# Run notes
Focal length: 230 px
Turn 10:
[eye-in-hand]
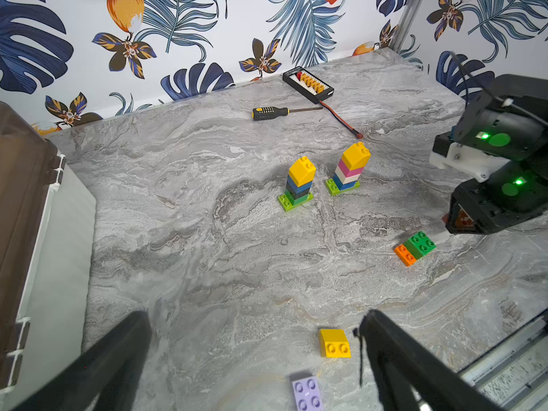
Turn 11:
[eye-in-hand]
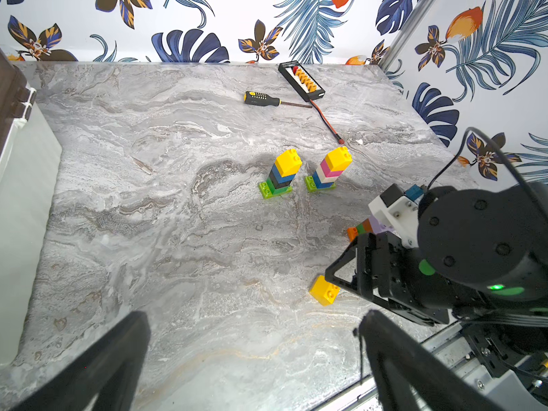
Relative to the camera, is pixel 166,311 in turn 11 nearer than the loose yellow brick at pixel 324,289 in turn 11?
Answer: Yep.
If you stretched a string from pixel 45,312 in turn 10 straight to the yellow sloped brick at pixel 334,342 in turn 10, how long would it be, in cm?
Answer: About 35.4 cm.
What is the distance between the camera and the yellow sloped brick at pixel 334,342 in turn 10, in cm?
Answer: About 32.2 cm.
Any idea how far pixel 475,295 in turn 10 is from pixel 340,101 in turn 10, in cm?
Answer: About 49.3 cm.
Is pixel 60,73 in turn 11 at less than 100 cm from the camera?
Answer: Yep.
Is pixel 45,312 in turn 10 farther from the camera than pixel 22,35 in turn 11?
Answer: Nope.
